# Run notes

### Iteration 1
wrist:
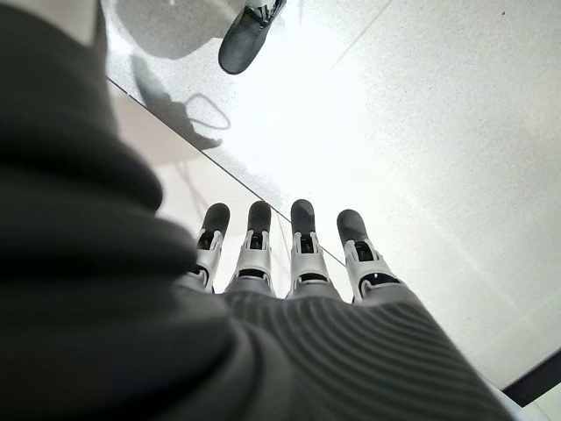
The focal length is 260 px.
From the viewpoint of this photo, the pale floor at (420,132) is 0.573 m away.
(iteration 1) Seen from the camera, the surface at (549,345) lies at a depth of 0.845 m.
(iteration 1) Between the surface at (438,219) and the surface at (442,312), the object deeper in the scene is the surface at (442,312).

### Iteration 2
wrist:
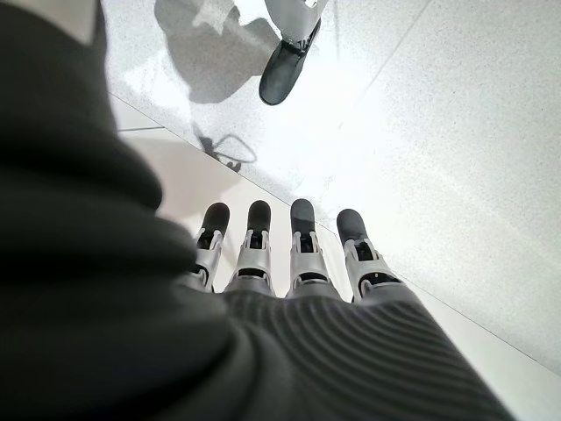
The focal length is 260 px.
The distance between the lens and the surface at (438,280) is 0.642 m.
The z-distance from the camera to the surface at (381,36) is 0.492 m.
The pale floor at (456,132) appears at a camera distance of 0.537 m.
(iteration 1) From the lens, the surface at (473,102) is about 0.553 m away.
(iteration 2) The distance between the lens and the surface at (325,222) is 0.611 m.
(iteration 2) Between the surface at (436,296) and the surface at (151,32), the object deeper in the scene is the surface at (436,296).
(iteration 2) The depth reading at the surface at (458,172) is 0.561 m.
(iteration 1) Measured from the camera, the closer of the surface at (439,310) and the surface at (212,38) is the surface at (212,38).
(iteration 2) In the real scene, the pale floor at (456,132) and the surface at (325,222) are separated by 0.320 m, point to point.
